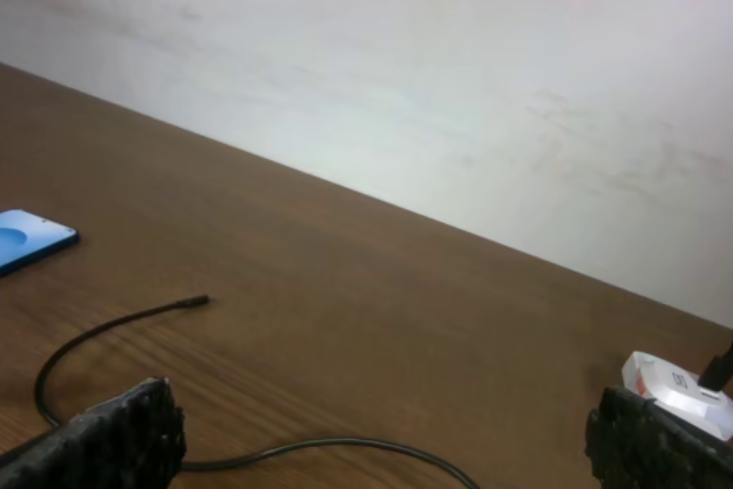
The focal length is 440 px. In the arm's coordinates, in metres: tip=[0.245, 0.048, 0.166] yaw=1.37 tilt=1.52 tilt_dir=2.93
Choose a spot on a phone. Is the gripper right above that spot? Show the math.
Phone: at (11, 238)
Where the gripper would land: below the picture
Error right in the picture ≈ -0.292 m
Error up in the picture ≈ 0.262 m
Picture right, in the arm's axes = (cos(yaw), sin(yaw)) = (cos(1.37), sin(1.37)) = (0.199, 0.980)
Picture up, in the arm's axes = (-sin(yaw), cos(yaw)) = (-0.980, 0.199)
Move = error right × picture right + error up × picture up = -0.292 × (0.199, 0.980) + 0.262 × (-0.980, 0.199) = (-0.315, -0.234) m
Target = tip + move = (0.245, 0.048) + (-0.315, -0.234) = (-0.070, -0.186) m
Length of the move = √((-0.315)² + (-0.234)²) = 0.392 m
Lined up (within 0.02 m)? 0.392 ≥ 0.02, so no
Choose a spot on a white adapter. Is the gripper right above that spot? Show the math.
White adapter: at (657, 379)
Where the gripper would land: below the picture
Error right in the picture ≈ 0.238 m
Error up in the picture ≈ 0.180 m
Picture right, in the arm's axes = (cos(yaw), sin(yaw)) = (cos(1.37), sin(1.37)) = (0.199, 0.980)
Picture up, in the arm's axes = (-sin(yaw), cos(yaw)) = (-0.980, 0.199)
Move = error right × picture right + error up × picture up = 0.238 × (0.199, 0.980) + 0.180 × (-0.980, 0.199) = (-0.129, 0.269) m
Target = tip + move = (0.245, 0.048) + (-0.129, 0.269) = (0.116, 0.317) m
Length of the move = √((-0.129)² + 0.269²) = 0.298 m
Lined up (within 0.02 m)? 0.298 ≥ 0.02, so no
